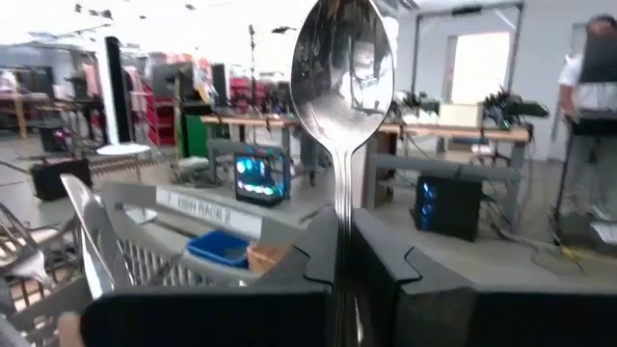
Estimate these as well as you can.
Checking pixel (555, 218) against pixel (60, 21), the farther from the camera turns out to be pixel (60, 21).
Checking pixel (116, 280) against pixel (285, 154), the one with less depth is pixel (116, 280).
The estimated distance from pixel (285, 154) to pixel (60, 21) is 4.3 meters.
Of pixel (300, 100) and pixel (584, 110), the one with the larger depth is pixel (584, 110).
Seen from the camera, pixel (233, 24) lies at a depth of 4.5 meters.
